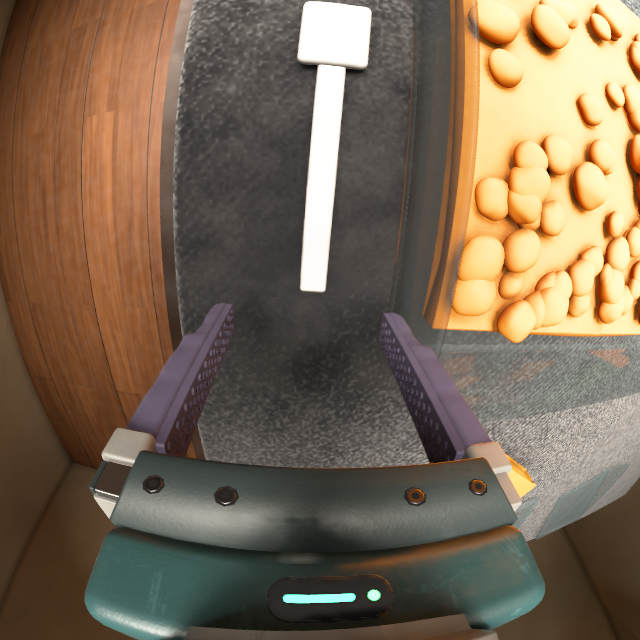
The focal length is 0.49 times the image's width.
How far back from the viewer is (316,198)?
18.8 centimetres

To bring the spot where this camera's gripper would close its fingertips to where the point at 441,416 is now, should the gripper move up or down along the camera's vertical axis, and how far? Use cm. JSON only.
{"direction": "down", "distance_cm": 3.0}

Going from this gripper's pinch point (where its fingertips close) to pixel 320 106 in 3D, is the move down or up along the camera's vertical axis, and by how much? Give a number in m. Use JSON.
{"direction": "up", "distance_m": 0.134}

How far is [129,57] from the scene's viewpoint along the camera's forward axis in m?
0.61

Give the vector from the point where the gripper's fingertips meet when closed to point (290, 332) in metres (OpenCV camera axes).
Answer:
(-0.016, 0.008, 0.065)

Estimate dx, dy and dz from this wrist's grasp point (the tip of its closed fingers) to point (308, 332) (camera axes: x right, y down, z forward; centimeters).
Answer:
(-0.2, 0.8, 6.6)

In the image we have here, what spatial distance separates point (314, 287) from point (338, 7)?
19.9 centimetres

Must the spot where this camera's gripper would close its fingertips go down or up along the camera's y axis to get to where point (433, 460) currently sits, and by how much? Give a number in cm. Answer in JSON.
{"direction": "down", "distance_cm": 4.5}

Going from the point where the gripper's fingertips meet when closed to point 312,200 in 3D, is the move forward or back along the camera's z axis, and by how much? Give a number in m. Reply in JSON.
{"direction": "forward", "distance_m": 0.021}

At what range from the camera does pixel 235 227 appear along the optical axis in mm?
198

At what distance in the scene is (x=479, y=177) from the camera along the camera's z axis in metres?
0.16

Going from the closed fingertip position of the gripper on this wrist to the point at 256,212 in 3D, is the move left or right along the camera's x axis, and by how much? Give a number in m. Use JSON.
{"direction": "left", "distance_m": 0.035}

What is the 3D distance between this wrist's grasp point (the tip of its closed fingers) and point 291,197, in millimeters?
85

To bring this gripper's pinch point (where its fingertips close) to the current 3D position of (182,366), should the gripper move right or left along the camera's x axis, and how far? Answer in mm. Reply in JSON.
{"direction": "left", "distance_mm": 43}

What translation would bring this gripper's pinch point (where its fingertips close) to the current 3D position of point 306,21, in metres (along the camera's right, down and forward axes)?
(-0.002, -0.190, -0.036)

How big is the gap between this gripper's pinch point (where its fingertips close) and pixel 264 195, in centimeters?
9.1

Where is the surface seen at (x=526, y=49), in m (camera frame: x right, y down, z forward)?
(0.140, -0.183, 0.119)

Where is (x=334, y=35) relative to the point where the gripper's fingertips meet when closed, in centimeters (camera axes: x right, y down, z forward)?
(1.6, -18.0, -3.1)
